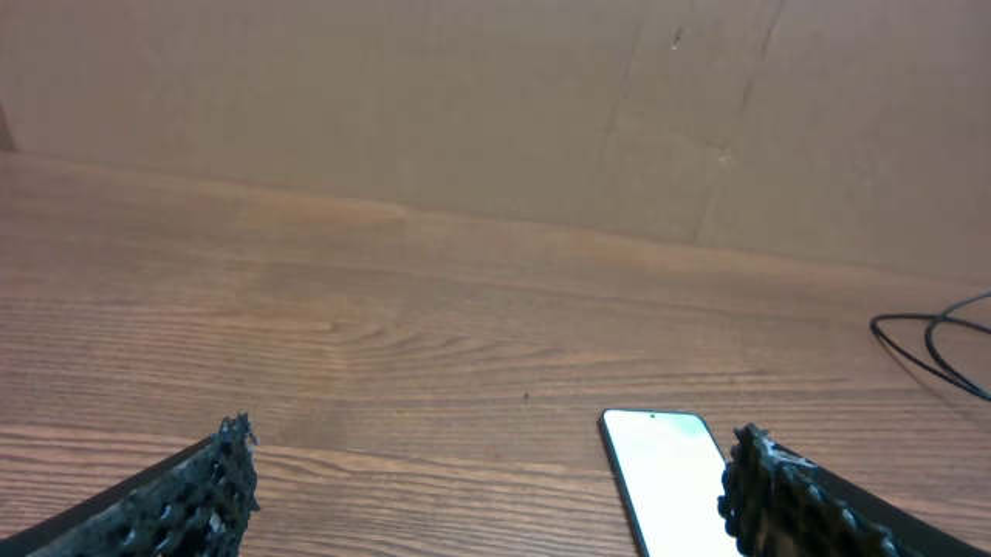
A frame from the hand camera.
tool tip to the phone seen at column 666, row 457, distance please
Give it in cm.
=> approx. 25.7cm
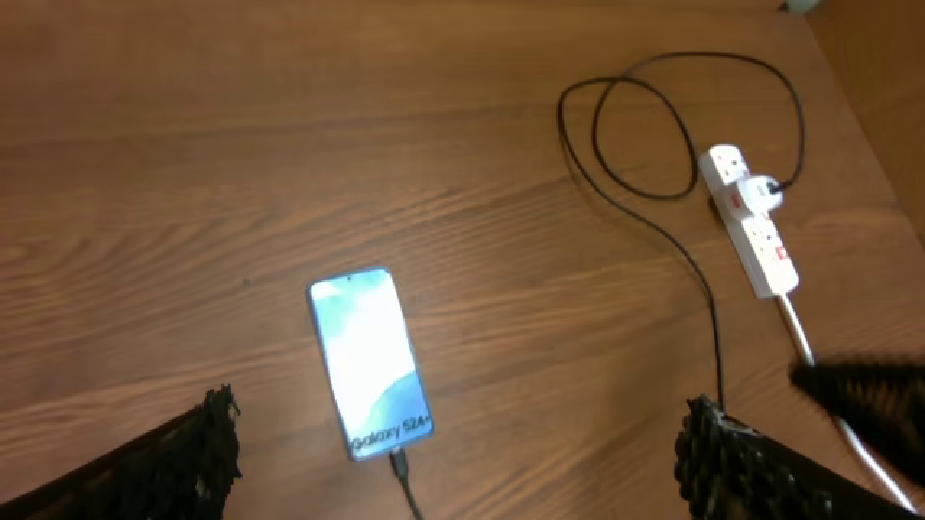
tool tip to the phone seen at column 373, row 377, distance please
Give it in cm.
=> approx. 33.0cm
